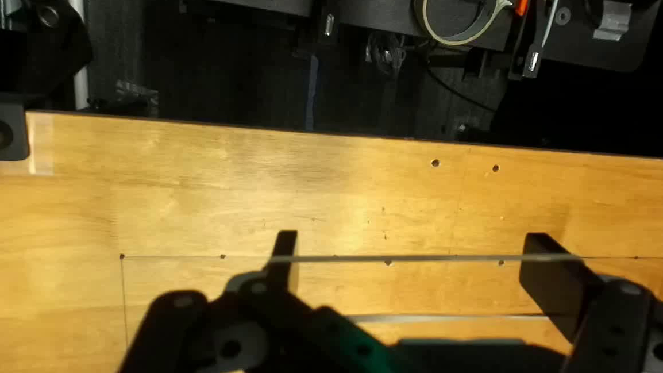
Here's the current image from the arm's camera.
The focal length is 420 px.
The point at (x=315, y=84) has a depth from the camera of 119.3 centimeters.
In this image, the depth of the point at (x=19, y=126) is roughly 38.3 centimeters.
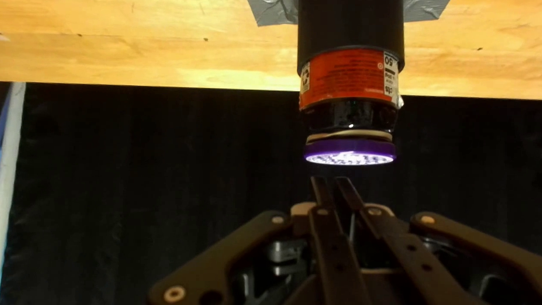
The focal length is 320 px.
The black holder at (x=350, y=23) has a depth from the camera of 20.7 centimeters.
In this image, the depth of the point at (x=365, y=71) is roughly 20.3 centimeters.
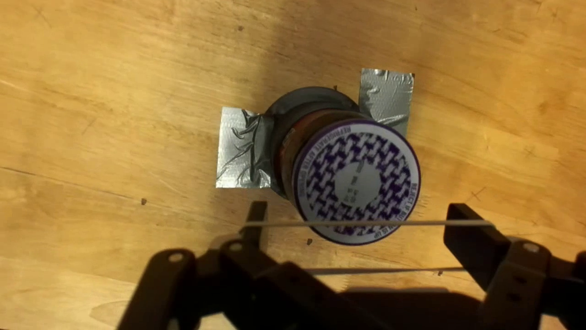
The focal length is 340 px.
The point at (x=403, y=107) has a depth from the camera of 29.6 centimeters.
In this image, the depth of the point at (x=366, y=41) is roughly 28.3 centimeters.
